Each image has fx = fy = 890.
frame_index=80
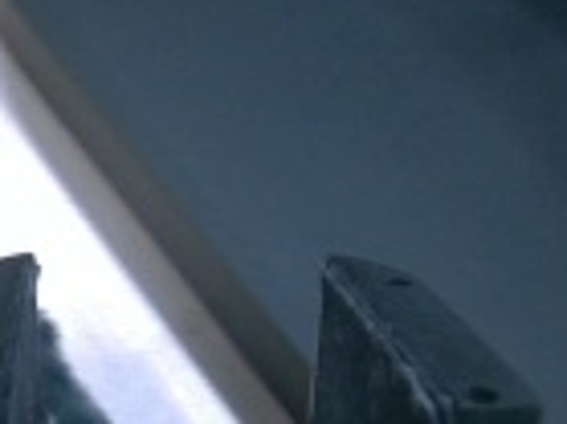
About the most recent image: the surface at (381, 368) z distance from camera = 0.084m
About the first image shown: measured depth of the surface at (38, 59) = 0.194m
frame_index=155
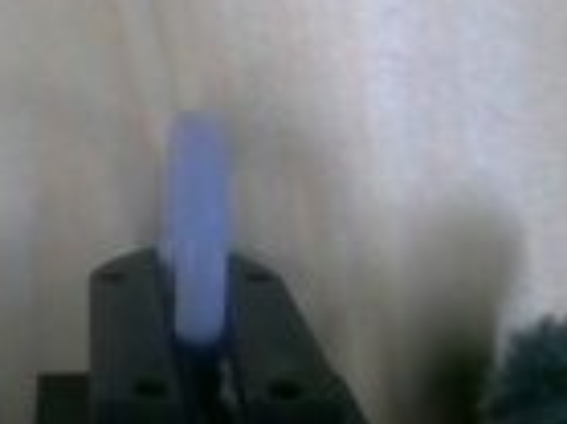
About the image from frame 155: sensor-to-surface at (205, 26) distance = 0.100m
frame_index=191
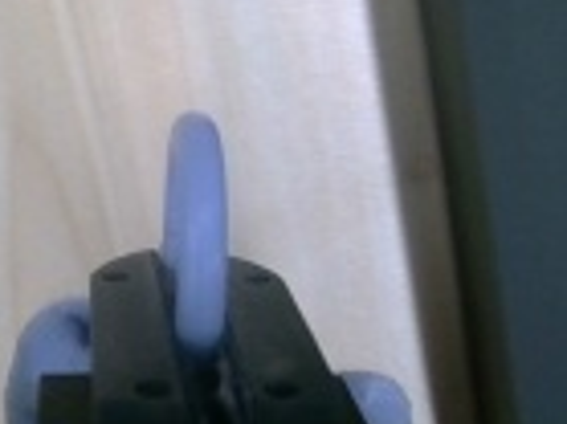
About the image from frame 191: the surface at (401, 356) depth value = 0.193m
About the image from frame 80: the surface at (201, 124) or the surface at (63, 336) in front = the surface at (63, 336)
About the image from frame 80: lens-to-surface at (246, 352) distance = 0.181m
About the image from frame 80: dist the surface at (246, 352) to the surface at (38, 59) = 0.079m
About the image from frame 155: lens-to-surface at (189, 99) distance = 0.102m
